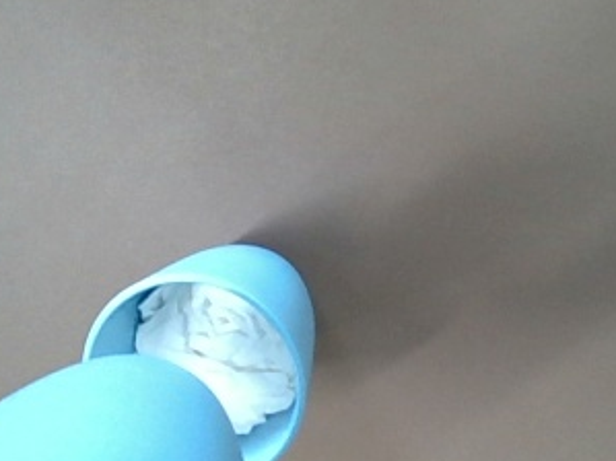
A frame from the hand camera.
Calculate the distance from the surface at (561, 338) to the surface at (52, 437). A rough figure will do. 275 millimeters
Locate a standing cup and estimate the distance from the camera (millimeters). (227, 338), 322 millimeters
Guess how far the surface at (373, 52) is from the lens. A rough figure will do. 345 millimeters
